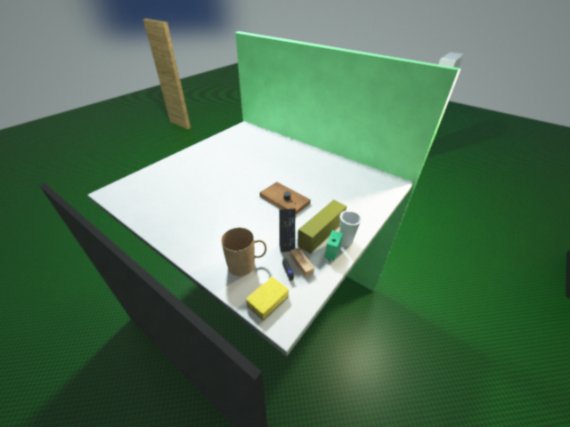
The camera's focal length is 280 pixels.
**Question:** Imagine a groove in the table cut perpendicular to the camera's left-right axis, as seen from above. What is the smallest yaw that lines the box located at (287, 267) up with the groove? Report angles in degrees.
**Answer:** 20°

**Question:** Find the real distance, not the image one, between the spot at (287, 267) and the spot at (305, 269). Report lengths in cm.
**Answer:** 5.8 cm

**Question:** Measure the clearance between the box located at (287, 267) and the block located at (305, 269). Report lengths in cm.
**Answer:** 2.5 cm

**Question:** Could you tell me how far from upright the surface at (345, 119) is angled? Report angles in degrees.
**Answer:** 0°

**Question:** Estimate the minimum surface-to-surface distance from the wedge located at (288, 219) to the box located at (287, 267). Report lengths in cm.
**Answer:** 4.8 cm

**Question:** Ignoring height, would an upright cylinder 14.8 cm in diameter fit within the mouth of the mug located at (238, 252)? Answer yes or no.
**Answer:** no

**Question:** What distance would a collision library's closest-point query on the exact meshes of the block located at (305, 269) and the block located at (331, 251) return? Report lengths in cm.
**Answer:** 6.6 cm

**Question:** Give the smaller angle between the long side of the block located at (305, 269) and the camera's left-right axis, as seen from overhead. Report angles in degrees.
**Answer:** 61°

